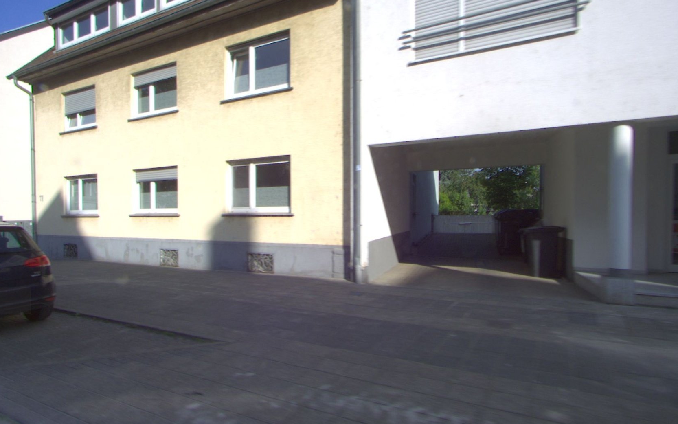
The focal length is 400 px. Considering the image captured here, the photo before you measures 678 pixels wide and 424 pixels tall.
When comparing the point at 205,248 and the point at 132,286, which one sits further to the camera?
the point at 205,248

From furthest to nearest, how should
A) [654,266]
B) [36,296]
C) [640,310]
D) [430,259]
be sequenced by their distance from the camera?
1. [430,259]
2. [654,266]
3. [640,310]
4. [36,296]

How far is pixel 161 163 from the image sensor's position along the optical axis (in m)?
11.1

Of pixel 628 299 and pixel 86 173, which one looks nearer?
pixel 628 299

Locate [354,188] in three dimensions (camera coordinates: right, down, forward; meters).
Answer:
(0.31, -0.45, 8.01)

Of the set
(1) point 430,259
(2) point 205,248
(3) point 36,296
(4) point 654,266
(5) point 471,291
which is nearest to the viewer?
(3) point 36,296

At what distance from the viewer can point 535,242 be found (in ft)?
28.4

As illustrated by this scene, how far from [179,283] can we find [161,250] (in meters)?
3.40

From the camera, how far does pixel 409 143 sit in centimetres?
768

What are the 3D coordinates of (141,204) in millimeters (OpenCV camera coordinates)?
(-6018, -232, 11934)

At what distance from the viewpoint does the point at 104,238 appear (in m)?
12.4

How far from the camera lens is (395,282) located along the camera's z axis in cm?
800

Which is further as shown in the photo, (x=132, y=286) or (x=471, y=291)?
(x=132, y=286)

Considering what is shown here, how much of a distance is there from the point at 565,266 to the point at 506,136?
364 centimetres

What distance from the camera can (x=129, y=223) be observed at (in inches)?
463

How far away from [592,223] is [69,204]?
15.4 m

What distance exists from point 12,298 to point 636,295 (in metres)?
8.43

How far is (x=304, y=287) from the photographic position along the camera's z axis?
7487mm

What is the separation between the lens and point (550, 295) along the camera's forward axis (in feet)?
22.5

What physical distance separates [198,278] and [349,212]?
3.68m

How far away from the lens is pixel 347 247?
839cm

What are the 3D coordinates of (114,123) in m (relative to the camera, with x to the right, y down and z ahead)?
(-6.94, -2.63, 12.12)

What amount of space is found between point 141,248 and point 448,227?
79.7 ft
